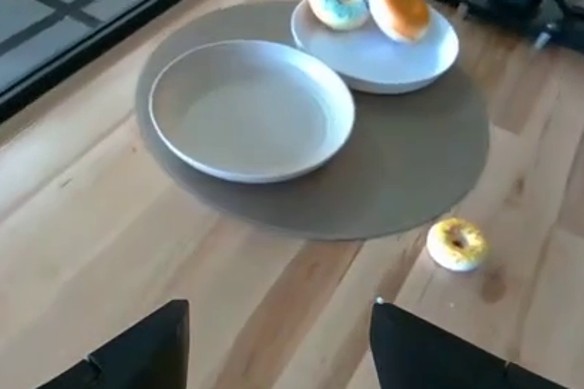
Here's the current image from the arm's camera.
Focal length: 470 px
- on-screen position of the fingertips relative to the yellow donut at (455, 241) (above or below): below
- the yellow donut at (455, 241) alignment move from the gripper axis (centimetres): right by 17.1 / down by 8.0
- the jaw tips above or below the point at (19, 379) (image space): above
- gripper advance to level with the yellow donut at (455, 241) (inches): 11.3
